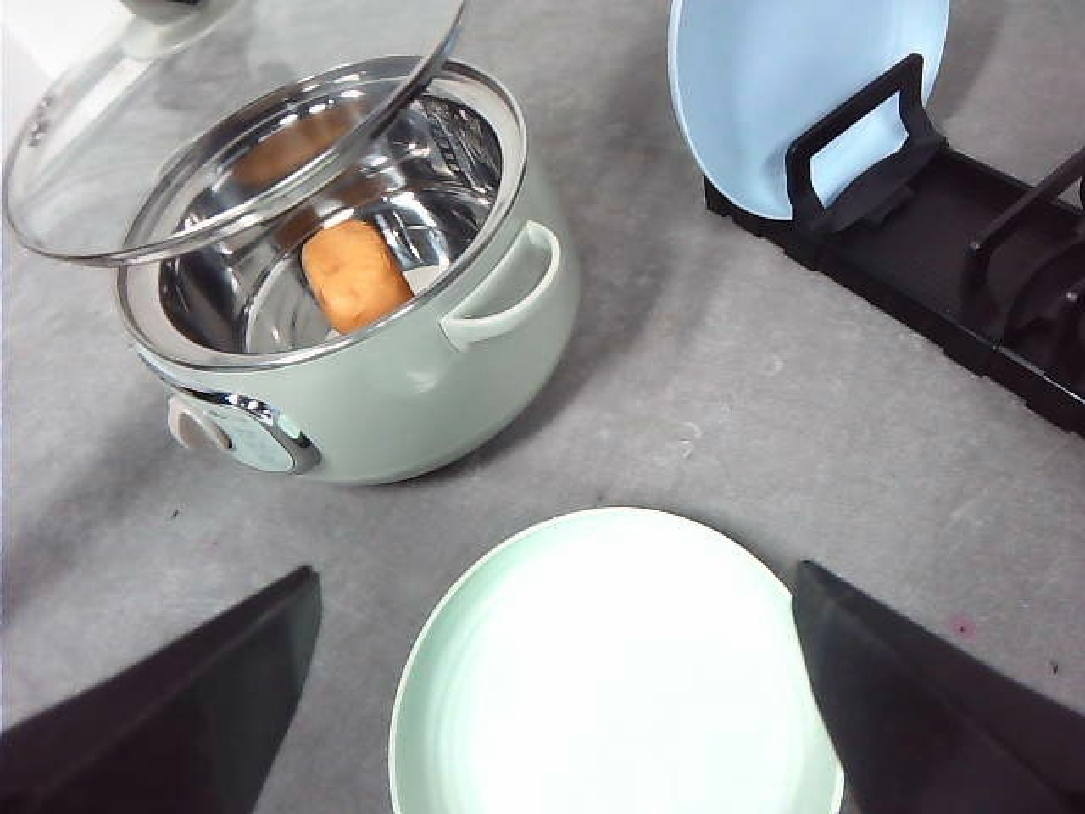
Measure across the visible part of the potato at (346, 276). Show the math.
Actual size ≈ 5.1 cm
Edges: (313, 295), (390, 252)
Apparent size = sqrt((390 - 313)^2 + (295 - 252)^2) = 88 px
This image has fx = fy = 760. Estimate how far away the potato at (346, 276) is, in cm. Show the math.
Distance from the camera = focal length * actual size / apparent size = 760 * 5.1 / 88 = 44.0 cm
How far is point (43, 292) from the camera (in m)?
0.67
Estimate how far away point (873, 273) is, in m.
0.44
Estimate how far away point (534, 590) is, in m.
0.39
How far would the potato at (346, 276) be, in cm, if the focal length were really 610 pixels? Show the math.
Distance from the camera = focal length * actual size / apparent size = 610 * 5.1 / 88 = 35.4 cm
